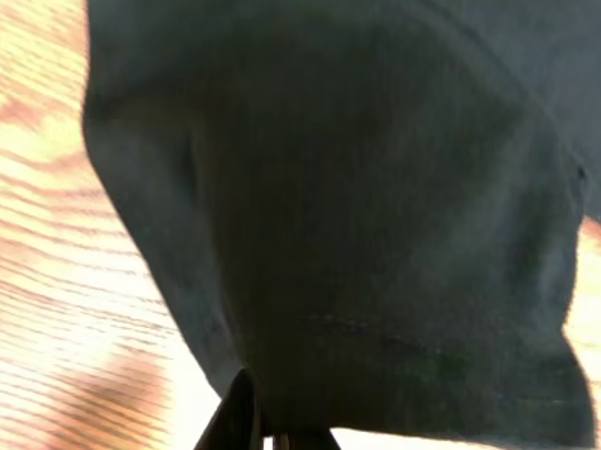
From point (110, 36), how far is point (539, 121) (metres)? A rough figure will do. Roughly 0.17 m
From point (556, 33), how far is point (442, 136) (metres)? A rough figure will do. Roughly 0.05 m
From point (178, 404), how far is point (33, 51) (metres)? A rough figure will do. Roughly 0.17 m
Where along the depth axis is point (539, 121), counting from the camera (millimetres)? Roughly 198 mm
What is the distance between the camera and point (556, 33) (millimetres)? Roughly 185 mm
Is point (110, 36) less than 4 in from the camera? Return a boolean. False
